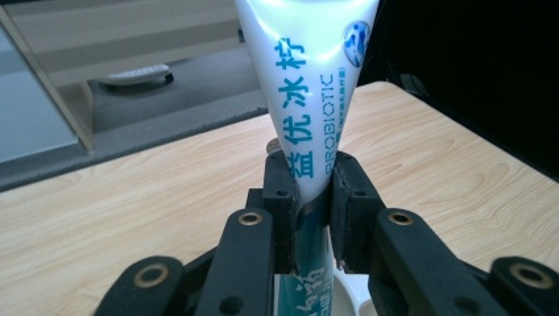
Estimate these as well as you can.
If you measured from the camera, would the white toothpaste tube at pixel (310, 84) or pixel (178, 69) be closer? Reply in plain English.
The white toothpaste tube at pixel (310, 84) is in front.
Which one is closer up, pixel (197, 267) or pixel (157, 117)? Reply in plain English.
It looks like pixel (197, 267) is nearer.
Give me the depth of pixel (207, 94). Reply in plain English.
Roughly 64.8 inches from the viewpoint.
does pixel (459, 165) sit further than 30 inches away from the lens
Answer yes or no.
No
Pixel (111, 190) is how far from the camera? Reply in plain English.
Pixel (111, 190) sits about 13.2 inches away.
